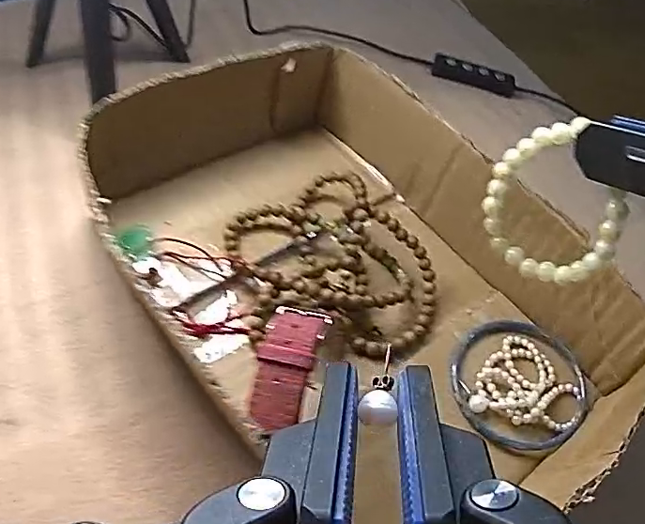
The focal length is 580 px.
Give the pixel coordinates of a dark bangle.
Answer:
(521, 445)

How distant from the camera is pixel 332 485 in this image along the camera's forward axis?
8.2cm

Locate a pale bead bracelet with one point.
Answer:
(545, 206)

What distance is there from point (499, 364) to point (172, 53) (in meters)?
0.311

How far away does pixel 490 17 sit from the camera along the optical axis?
1.305 metres

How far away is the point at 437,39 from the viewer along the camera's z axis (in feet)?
1.584

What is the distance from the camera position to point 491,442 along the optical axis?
24.3 cm

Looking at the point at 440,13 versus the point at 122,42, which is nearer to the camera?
the point at 122,42

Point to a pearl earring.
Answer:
[376,408]

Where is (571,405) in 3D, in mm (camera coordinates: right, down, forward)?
(120, 71, 258)

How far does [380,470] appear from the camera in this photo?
23.0 centimetres

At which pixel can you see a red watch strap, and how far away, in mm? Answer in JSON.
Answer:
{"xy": [286, 375], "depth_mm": 195}

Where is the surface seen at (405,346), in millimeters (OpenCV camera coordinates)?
(39, 40, 271)

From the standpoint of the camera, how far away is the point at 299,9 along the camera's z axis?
47.3cm

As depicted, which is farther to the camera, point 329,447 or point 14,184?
point 14,184

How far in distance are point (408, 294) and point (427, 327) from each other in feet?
0.061

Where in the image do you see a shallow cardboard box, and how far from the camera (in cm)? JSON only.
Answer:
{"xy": [145, 131], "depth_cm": 28.4}

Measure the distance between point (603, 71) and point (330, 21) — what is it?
105.7cm

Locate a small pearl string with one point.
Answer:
[521, 384]

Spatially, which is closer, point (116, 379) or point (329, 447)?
point (329, 447)

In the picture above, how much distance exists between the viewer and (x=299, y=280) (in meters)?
0.269

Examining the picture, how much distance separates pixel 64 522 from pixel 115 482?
0.028 m

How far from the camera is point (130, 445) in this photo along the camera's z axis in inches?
8.84
